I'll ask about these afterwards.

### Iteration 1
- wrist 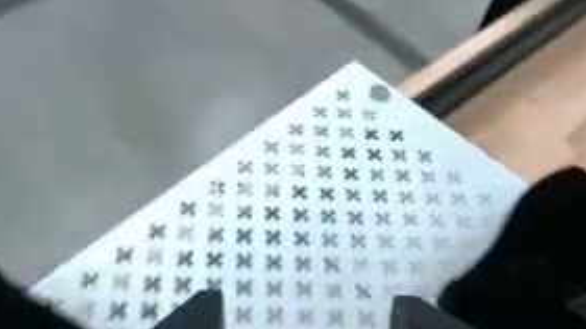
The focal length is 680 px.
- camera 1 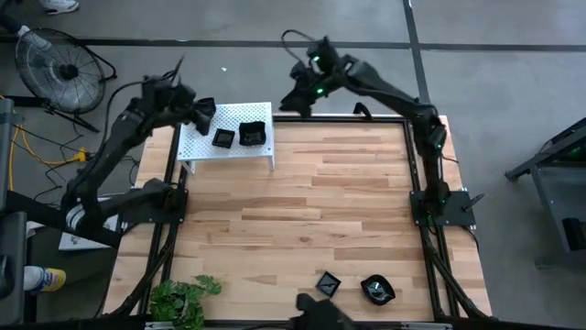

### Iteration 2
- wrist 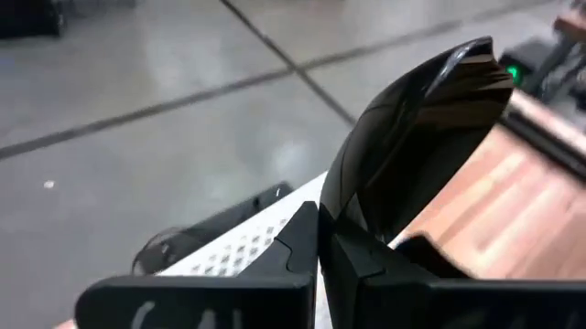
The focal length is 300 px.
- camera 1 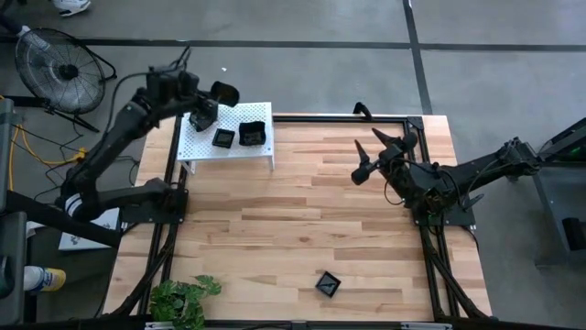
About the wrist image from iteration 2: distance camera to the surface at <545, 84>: 57.8 inches.
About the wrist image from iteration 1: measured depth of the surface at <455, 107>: 20.4 inches.
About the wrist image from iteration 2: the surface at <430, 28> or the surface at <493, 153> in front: The surface at <493, 153>.
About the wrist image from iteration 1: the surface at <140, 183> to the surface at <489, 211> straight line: 49.3 inches.
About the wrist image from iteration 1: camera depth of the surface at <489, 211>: 11.3 inches.
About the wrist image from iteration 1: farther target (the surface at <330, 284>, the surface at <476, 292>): The surface at <330, 284>.
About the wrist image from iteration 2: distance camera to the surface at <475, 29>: 123.1 inches.
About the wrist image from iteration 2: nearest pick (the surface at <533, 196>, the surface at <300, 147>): The surface at <533, 196>.
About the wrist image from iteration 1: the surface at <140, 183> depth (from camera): 57.8 inches.
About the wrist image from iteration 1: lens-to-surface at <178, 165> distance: 59.7 inches.
